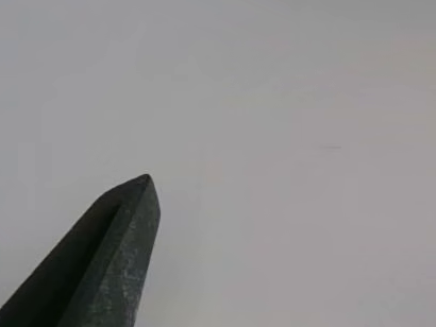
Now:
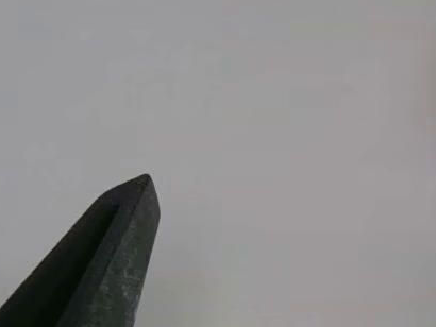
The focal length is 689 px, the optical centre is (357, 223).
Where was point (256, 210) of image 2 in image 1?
[245, 266]
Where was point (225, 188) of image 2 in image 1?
[215, 243]
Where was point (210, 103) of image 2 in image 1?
[201, 157]
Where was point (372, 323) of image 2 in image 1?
out of view
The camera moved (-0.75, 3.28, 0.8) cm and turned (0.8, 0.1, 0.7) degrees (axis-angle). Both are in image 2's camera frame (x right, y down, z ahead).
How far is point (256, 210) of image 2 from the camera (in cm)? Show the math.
In image 1: (245, 266)
Lens distortion: small
With the camera's turn undone = (245, 266) rotated by (-0.8, -0.1, -0.7) degrees = (244, 277)
Parallax in y = 277 - 210 = 67 px
Pixels from centre = 277 - 223 = 54 px
Depth = (focal length × move down - pixels from centre × move ahead) / parallax = (689 × 3.28 - 54 × 0.8) / 67 = (2259.92 - 43.2) / 67 = 2216.72 / 67 = 33.1 cm
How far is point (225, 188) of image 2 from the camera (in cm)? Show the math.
In image 1: (215, 243)
Lens distortion: small
With the camera's turn undone = (215, 243) rotated by (-0.8, -0.1, -0.7) degrees = (214, 254)
Parallax in y = 254 - 188 = 66 px
Pixels from centre = 254 - 223 = 31 px
Depth = (focal length × move down - pixels from centre × move ahead) / parallax = (689 × 3.28 - 31 × 0.8) / 66 = (2259.92 - 24.8) / 66 = 2235.12 / 66 = 33.9 cm
